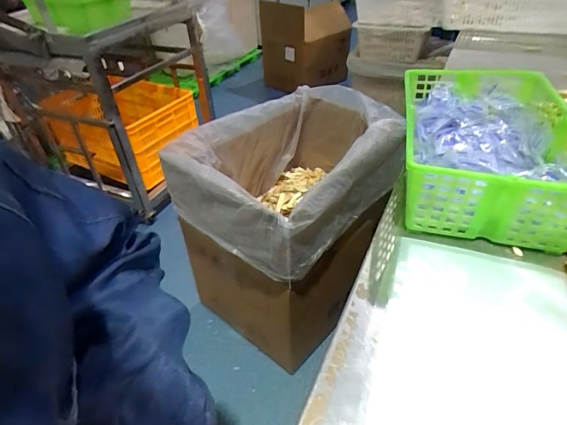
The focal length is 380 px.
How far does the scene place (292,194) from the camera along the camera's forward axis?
3.845ft

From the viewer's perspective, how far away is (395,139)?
3.083ft

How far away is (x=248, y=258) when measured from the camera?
0.85 metres

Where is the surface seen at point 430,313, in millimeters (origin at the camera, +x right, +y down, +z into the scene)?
(153, 105, 393)

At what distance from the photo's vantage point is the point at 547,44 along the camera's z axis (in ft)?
3.31

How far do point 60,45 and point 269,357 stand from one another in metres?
1.27

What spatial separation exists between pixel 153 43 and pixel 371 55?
1.14 metres

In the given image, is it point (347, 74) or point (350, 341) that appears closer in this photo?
point (350, 341)

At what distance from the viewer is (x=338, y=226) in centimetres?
89.7

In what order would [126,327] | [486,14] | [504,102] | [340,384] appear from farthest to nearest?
[486,14] > [504,102] > [340,384] > [126,327]

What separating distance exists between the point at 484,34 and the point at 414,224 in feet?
2.90

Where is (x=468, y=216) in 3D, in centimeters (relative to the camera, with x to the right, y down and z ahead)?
(21.6, 0.5, 44.0)

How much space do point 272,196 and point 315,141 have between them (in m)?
0.23

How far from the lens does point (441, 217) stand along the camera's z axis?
0.45 metres

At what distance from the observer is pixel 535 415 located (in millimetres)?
308

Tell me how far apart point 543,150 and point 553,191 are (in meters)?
0.15

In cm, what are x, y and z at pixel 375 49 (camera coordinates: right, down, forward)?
(44.0, -77.7, 179.7)

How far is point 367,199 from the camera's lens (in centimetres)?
96.7

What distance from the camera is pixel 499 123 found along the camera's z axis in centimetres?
57.4

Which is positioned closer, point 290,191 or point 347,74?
point 290,191

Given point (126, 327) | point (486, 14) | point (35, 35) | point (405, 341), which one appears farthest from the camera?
point (35, 35)

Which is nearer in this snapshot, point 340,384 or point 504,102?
point 340,384

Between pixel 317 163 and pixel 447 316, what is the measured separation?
0.94 m
